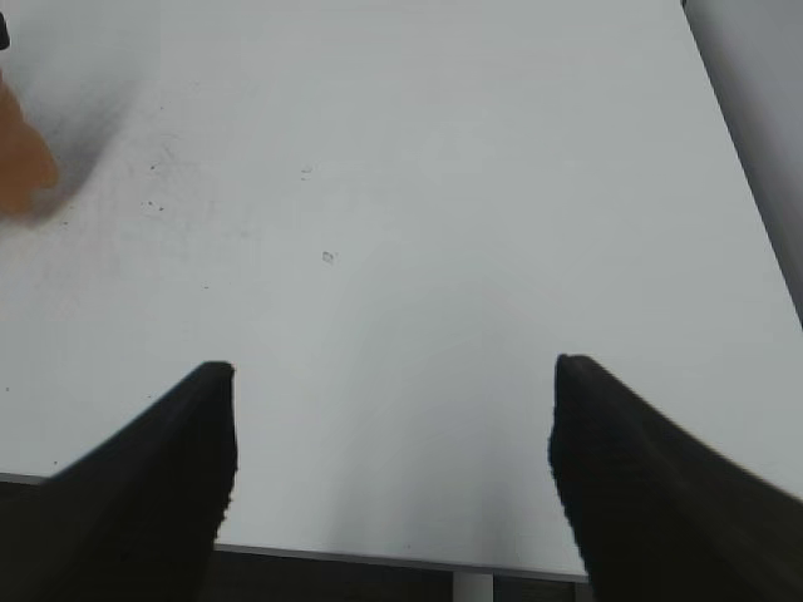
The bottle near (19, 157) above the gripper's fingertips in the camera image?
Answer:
yes
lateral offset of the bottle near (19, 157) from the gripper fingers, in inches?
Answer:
8.9 in to the left
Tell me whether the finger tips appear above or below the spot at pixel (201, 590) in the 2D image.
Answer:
above
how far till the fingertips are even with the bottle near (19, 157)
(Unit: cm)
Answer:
roughly 28.4 cm
